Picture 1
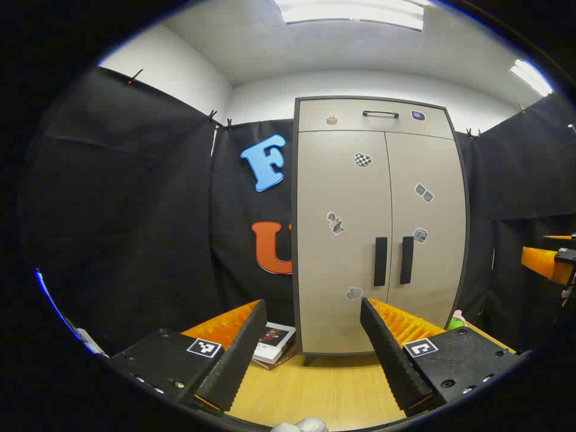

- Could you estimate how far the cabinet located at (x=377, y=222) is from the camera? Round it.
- 43 cm.
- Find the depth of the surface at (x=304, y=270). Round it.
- 47 cm.
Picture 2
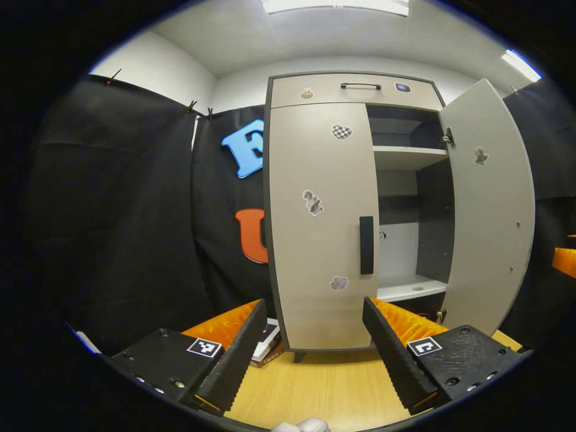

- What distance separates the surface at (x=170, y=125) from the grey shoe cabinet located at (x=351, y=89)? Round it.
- 81 cm.
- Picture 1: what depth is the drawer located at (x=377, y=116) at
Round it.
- 43 cm.
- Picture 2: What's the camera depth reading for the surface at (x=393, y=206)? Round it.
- 60 cm.
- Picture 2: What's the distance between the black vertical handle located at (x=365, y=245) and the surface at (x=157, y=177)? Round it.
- 84 cm.
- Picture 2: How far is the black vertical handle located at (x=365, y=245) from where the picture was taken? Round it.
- 36 cm.
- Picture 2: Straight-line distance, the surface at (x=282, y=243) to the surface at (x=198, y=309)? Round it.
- 75 cm.
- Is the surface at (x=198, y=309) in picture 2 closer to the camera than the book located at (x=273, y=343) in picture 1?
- No.
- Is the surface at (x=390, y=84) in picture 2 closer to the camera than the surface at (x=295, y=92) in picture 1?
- Yes.
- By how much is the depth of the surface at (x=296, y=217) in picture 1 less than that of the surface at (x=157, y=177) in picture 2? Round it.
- 21 cm.
